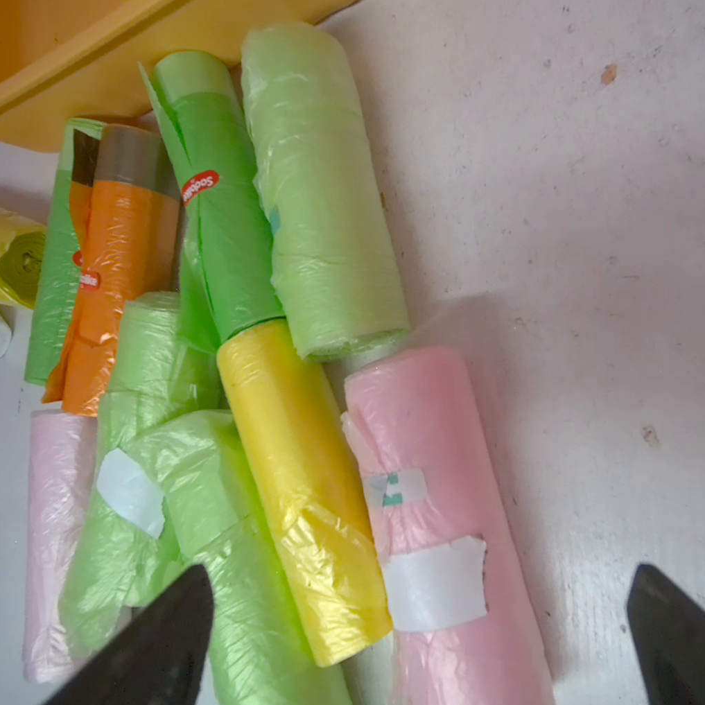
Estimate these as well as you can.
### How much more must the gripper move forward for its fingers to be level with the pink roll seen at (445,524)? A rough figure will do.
About 0.06 meters along the axis.

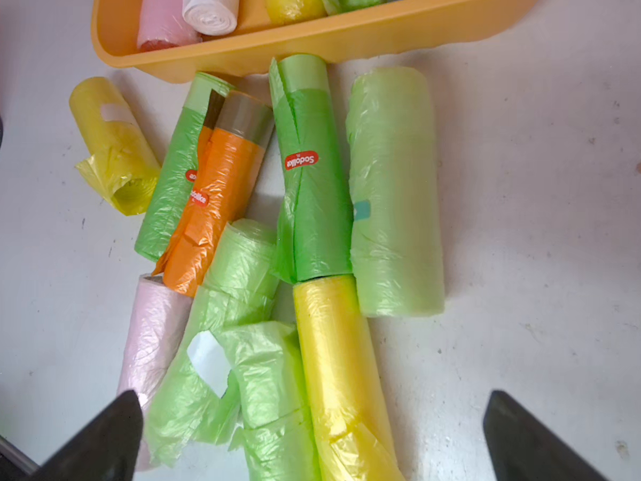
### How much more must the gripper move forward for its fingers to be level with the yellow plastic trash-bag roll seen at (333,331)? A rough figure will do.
About 0.10 meters along the axis.

